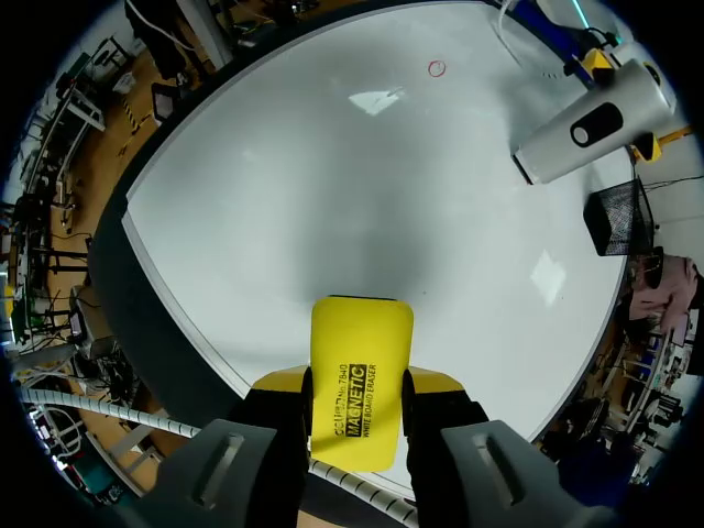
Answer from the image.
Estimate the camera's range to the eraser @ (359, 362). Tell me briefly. Depth: 0.093 m.
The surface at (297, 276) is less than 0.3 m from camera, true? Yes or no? Yes
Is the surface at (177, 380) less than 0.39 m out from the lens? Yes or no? Yes
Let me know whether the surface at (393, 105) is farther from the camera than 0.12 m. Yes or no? Yes
